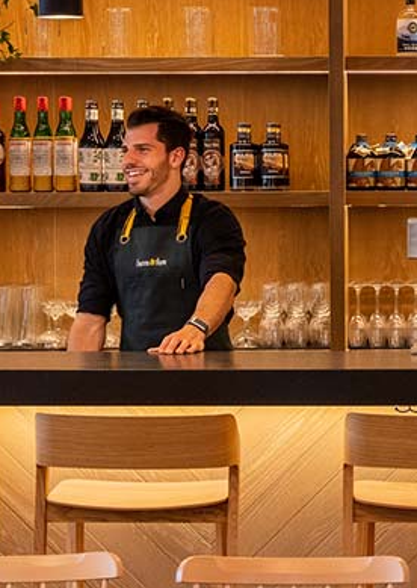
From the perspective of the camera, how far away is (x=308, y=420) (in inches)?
180

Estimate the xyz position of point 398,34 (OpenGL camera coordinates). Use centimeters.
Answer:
(69, 95, -610)

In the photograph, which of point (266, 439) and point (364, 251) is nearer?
point (266, 439)

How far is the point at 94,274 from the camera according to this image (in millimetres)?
5052

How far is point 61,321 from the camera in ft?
19.9

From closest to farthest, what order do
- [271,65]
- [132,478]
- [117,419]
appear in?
1. [117,419]
2. [132,478]
3. [271,65]

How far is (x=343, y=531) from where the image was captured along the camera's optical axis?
3.98m

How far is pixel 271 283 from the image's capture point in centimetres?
625

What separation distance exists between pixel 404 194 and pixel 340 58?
53cm

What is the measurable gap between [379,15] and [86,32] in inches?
43.7

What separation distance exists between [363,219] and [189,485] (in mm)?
2420

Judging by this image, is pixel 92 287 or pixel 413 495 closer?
pixel 413 495

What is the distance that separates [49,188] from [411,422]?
2.58 m

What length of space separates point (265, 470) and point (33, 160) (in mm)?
2000

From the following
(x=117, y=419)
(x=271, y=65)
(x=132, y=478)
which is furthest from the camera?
(x=271, y=65)

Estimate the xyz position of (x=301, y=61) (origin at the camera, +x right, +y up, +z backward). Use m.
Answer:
(0.33, 0.83, -5.95)

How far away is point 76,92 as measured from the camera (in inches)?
250

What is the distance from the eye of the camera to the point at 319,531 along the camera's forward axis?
181 inches

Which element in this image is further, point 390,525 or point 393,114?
point 393,114

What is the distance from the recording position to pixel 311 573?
2963mm

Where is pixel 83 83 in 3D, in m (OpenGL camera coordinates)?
(-0.47, 0.79, -6.34)

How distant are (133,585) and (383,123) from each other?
2.40 meters

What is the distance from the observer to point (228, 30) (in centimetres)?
635
